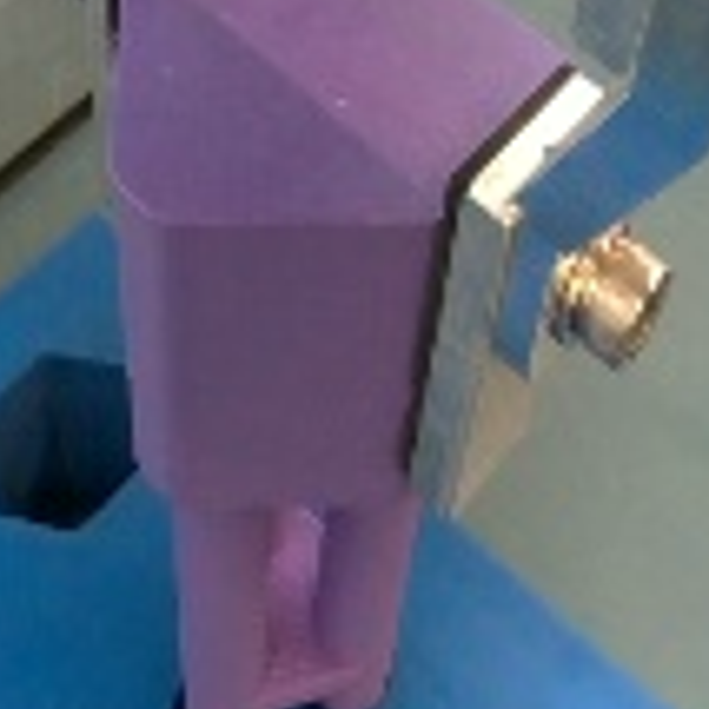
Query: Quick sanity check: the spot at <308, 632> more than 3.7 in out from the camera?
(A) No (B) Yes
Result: B
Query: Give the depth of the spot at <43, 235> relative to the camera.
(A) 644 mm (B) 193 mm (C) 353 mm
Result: C
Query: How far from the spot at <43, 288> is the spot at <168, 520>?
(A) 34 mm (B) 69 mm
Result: B
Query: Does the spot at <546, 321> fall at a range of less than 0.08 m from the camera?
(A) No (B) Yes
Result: A
